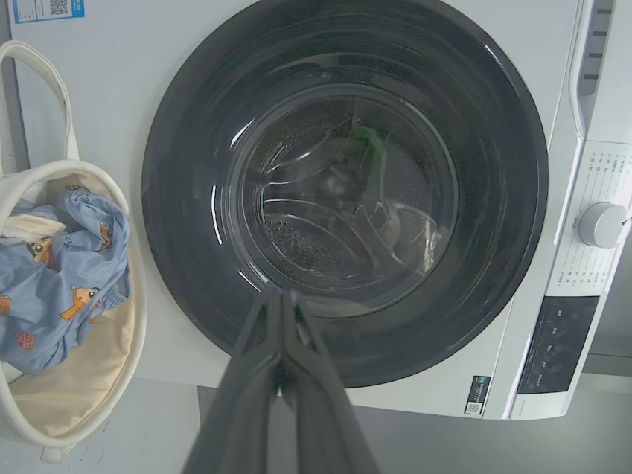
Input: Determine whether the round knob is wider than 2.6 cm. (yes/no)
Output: yes
